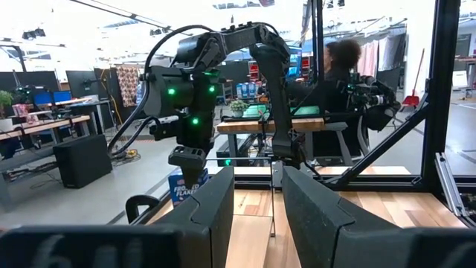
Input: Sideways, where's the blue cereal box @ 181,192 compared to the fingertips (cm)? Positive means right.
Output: -13.3
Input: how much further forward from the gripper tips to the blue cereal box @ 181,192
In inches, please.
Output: 13.1
